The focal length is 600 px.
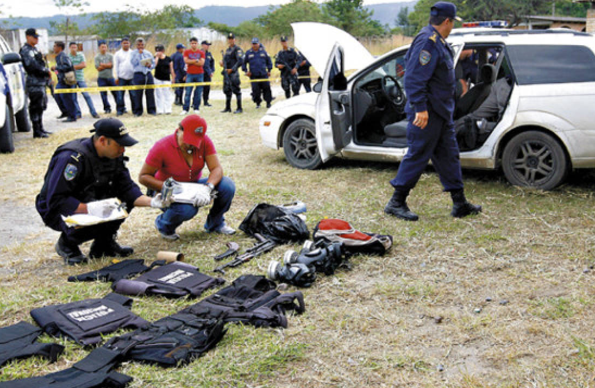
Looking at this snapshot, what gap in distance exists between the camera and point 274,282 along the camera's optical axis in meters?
4.48

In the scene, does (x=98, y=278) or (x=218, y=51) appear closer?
(x=98, y=278)

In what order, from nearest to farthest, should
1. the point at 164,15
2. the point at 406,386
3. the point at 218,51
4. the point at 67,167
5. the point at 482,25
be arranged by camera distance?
the point at 406,386
the point at 67,167
the point at 482,25
the point at 218,51
the point at 164,15

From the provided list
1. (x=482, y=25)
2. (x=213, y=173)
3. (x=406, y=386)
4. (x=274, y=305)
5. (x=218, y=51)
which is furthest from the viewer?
(x=218, y=51)

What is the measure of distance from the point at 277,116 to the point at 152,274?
427 centimetres

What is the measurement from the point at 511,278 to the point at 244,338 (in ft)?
6.93

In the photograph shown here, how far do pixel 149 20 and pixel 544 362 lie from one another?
127ft

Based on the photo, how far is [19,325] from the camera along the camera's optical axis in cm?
374

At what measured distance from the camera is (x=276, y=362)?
3.34 metres

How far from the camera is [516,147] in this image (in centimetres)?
663

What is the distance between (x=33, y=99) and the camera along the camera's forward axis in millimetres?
11413

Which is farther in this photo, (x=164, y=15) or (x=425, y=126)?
(x=164, y=15)

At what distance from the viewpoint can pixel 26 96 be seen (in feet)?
42.5

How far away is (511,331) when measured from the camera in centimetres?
365

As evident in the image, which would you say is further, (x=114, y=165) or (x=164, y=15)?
(x=164, y=15)

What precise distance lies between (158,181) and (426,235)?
2.46 meters

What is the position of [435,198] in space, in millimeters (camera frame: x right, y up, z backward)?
(1540, -45, -6719)

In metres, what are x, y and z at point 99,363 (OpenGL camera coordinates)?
(-1.07, -0.92, -3.26)

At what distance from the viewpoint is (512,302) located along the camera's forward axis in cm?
407

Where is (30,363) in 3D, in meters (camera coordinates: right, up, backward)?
(-1.48, -0.94, -3.33)

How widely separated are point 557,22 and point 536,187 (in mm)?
29392

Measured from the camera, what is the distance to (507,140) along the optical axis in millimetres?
6756

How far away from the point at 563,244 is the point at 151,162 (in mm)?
3620
